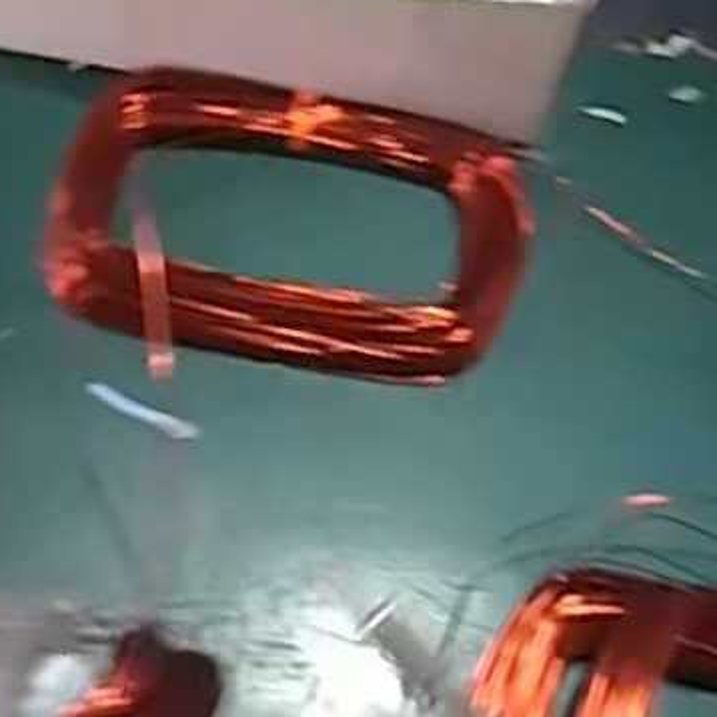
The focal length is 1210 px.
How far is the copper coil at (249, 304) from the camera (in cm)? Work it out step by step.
Endpoints: (53, 185), (523, 279)
Real size ≈ 18.2 cm
Size in the image = √((523 − 53)² + (279 − 185)²) = 479 px
Depth = focal length × real size / size in the image = 1210 × 18.2 / 479 = 46.0 cm
